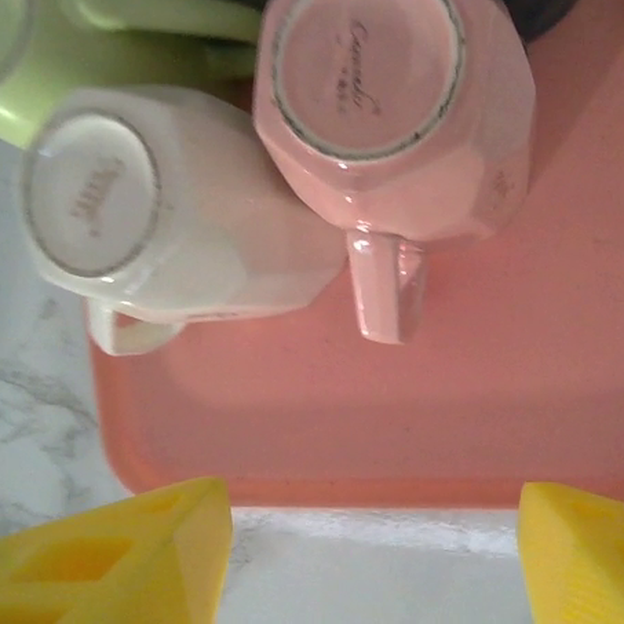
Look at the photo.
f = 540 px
1. If the white mug at pixel (159, 211) slides left in the image, does the sideways gap between it and the pink mug at pixel (386, 101) get smaller?
no
2. If the arm is centered on the white mug at pixel (159, 211) and needs to be centered on the pink mug at pixel (386, 101), does it move left or right in the camera view?
right
3. Suppose the image is mirrored top-to-bottom; is the pink mug at pixel (386, 101) then positioned higher in it than the white mug at pixel (159, 211)?
no
